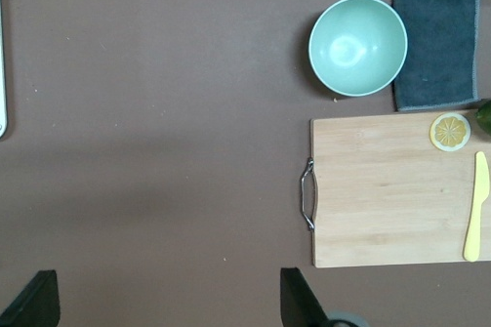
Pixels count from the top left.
| breadth of the lemon slice | 2.3 in |
| depth to the lemon slice | 22.0 in |
